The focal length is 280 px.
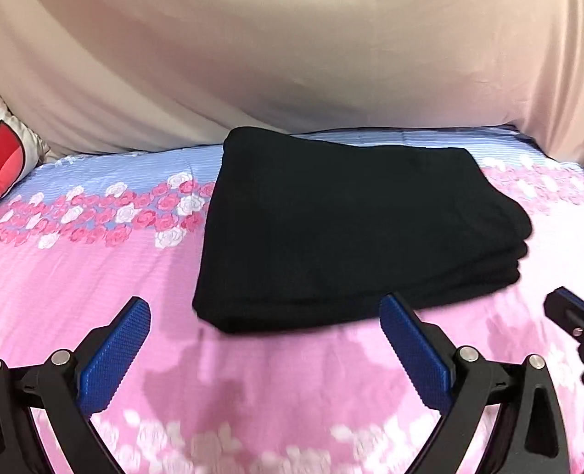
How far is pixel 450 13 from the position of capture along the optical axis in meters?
0.216

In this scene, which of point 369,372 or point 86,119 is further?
point 86,119

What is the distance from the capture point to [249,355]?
197 millimetres

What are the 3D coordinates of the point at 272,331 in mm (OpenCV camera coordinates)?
(-14, 73, 211)

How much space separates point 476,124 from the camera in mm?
392

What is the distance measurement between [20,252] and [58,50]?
312 millimetres

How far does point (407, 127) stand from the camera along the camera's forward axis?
1.345 feet

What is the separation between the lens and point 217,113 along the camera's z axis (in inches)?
14.75

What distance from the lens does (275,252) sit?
0.219 metres

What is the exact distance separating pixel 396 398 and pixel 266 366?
3.81 inches

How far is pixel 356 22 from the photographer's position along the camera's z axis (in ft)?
0.778

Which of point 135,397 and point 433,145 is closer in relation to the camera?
point 135,397

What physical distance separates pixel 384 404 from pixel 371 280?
0.300 feet

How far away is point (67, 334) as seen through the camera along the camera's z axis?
19.5 centimetres

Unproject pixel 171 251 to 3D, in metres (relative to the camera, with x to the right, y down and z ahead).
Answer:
(-0.125, 0.016, 0.278)

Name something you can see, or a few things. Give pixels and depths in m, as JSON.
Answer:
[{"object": "black pants", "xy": [351, 223], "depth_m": 0.227}, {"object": "bed", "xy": [35, 282], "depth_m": 0.235}, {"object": "beige drape", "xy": [265, 30], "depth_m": 0.245}]

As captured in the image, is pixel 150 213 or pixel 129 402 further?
pixel 150 213

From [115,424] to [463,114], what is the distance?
56.8 centimetres
